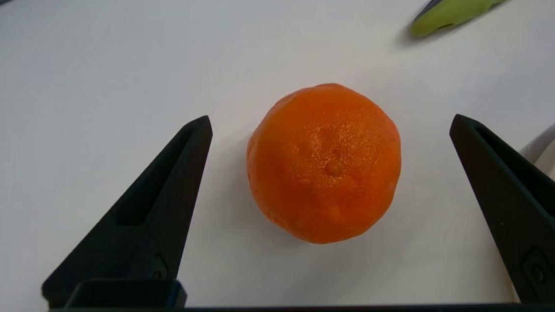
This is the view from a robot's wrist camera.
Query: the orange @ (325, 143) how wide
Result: Approx. 6.5 cm
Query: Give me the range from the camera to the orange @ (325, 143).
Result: Approx. 12.4 cm
